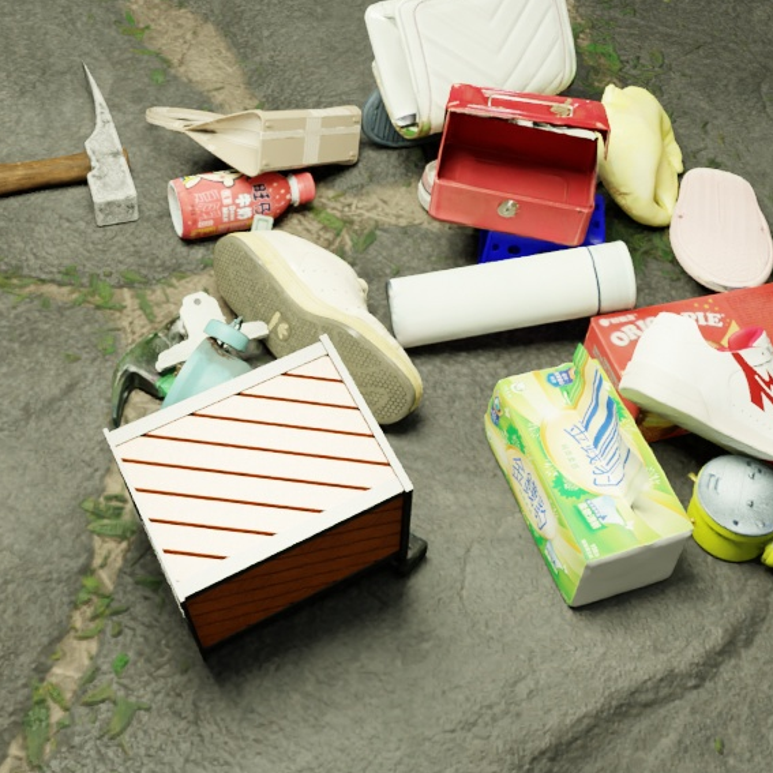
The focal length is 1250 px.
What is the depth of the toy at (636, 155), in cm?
135.0
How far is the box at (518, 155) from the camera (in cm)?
119.3
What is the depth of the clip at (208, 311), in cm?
110.1
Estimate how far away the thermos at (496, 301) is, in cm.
117.2
